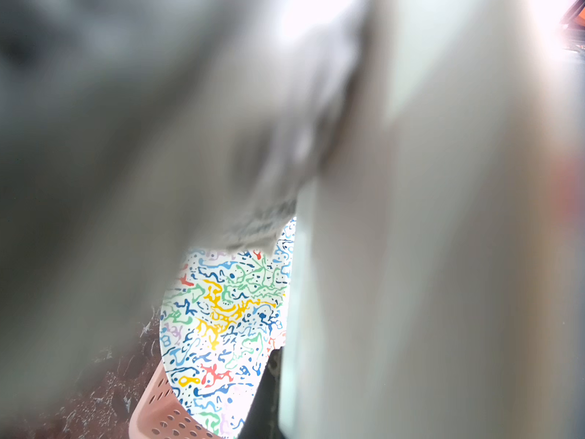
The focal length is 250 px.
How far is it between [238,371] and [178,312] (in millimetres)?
91

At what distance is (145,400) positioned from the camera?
0.774 feet

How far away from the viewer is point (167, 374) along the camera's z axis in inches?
9.42

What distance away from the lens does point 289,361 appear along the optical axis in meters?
0.07

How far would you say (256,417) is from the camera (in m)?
0.06

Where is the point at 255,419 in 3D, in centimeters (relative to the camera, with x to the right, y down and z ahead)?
(-0.9, 4.7, 6.2)

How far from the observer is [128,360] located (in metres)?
0.32

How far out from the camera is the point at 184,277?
0.26m

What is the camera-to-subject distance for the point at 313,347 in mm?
59

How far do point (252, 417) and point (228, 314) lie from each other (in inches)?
9.09

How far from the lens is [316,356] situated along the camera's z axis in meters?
0.06

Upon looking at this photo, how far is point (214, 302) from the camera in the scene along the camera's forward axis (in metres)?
0.27

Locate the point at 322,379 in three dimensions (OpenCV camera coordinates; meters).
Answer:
(0.007, 0.036, 0.060)

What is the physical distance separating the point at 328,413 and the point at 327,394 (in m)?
0.01

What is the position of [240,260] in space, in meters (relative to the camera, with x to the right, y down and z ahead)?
(-0.061, 0.046, 0.292)
